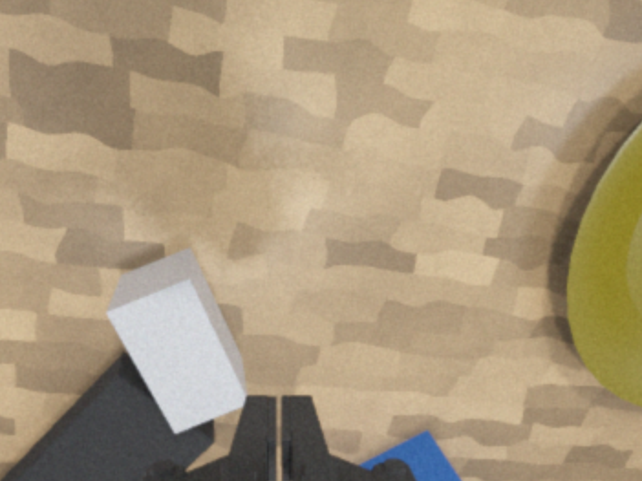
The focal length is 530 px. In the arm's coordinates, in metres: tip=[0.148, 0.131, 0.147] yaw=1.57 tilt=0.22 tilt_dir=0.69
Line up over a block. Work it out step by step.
Block: at (180, 341)
Spot straight below the gripper: (246, 282)
Offset right in the picture ≈ -0.030 m
Offset up in the picture ≈ -0.007 m
Picture right, in the arm's axes = (cos(yaw), sin(yaw)) = (cos(1.57), sin(1.57)) = (0.001, 1.000)
Picture up, in the arm's axes = (-sin(yaw), cos(yaw)) = (-1.000, 0.001)
Move = offset right × picture right + offset up × picture up = -0.030 × (0.001, 1.000) + (-0.007) × (-1.000, 0.001) = (0.007, -0.030) m
Target = tip + move = (0.148, 0.131) + (0.007, -0.030) = (0.155, 0.101) m
Distance to move = √(0.007² + (-0.030)²) = 0.031 m
Already lined up (within 0.02 m)? 0.031 ≥ 0.02, so no
